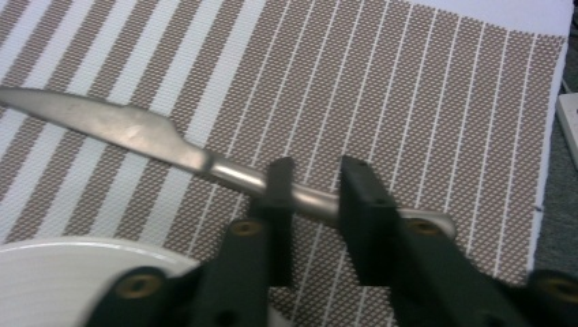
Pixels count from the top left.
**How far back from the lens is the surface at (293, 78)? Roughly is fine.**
~150 mm

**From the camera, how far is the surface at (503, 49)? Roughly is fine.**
~154 mm

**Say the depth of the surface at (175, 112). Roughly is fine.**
~146 mm

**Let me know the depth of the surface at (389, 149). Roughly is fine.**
~141 mm

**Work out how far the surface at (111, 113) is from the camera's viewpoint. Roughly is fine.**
~144 mm

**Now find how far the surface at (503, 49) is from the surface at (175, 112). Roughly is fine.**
~172 mm

